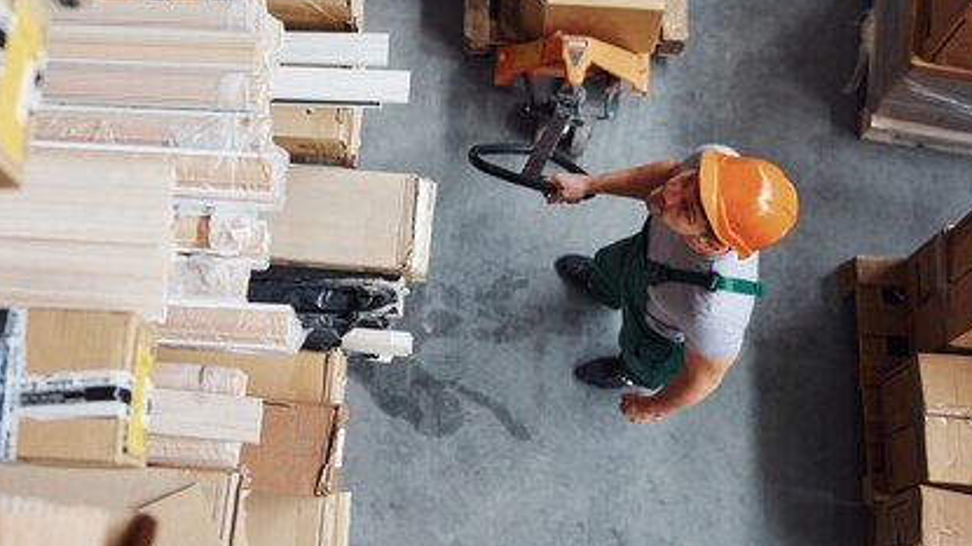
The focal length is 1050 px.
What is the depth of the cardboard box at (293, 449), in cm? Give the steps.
Edges: (242, 448), (343, 448)
True size ≈ 30.9 cm
Size in pixels = 343 - 242 = 101 px
Distance = focal length * true size / size in pixels = 1050 * 30.9 / 101 = 321.2 cm
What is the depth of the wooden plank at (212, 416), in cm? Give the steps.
Edges: (148, 411), (263, 422)
True size ≈ 31.7 cm
Size in pixels = sqrt((263 - 148)^2 + (422 - 411)^2) = 116 px
Distance = focal length * true size / size in pixels = 1050 * 31.7 / 116 = 286.9 cm
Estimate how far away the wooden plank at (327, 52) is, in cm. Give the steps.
Edges: (280, 49), (389, 49)
True size ≈ 38.3 cm
Size in pixels = 389 - 280 = 109 px
Distance = focal length * true size / size in pixels = 1050 * 38.3 / 109 = 368.9 cm
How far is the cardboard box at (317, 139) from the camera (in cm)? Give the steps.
Edges: (272, 133), (361, 137)
True size ≈ 31.8 cm
Size in pixels = sqrt((361 - 272)^2 + (137 - 133)^2) = 89 px
Distance = focal length * true size / size in pixels = 1050 * 31.8 / 89 = 375.2 cm
